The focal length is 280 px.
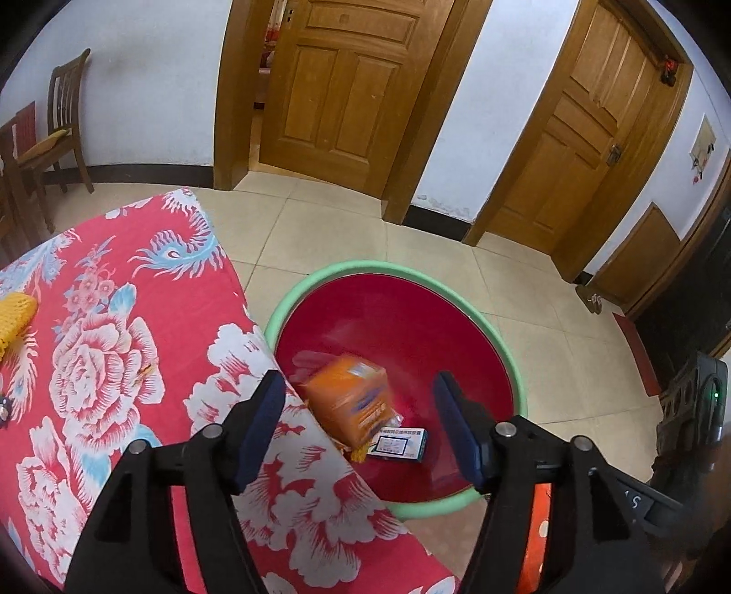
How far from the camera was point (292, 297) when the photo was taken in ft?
0.774

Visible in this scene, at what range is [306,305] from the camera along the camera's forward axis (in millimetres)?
255

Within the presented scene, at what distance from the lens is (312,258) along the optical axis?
1.063 meters

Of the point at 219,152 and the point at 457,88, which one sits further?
the point at 219,152

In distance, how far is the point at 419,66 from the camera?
918mm

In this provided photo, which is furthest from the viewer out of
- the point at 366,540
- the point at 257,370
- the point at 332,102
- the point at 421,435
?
the point at 332,102

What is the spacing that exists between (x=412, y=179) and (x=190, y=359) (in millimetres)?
1230

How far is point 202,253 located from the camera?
0.224 metres

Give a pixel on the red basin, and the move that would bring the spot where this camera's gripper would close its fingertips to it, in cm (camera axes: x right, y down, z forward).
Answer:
(292,299), offset (-6.0, -3.8, 10.4)

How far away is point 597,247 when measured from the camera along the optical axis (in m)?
1.329

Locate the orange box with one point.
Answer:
(349, 402)

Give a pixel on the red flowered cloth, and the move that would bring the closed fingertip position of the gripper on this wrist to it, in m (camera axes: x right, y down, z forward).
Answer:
[136,347], offset (-0.163, -0.003, 0.022)

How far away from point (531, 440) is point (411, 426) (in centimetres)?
38.7

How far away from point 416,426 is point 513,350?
804 millimetres

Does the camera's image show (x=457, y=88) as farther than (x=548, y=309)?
No

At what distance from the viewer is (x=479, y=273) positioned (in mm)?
1293

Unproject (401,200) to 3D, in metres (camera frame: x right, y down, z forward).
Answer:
(0.181, -0.487, 1.268)

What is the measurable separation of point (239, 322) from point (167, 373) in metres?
0.066

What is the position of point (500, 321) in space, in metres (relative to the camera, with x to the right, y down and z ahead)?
(0.589, 0.078, 1.111)

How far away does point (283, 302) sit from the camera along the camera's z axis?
23.1 cm
